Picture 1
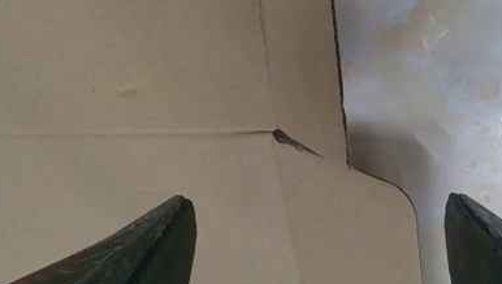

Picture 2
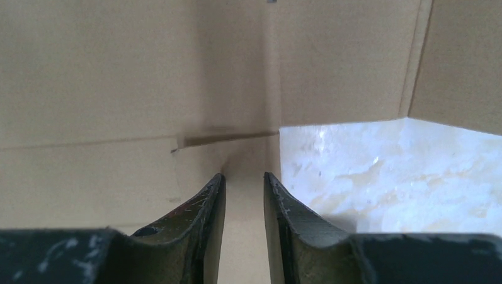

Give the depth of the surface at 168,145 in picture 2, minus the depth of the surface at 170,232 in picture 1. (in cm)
2.4 centimeters

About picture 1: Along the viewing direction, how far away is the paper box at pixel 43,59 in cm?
approx. 25.4 centimeters

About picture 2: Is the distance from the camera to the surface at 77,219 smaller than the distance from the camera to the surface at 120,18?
no

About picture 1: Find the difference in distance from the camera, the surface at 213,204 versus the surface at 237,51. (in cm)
approx. 3.5 centimeters

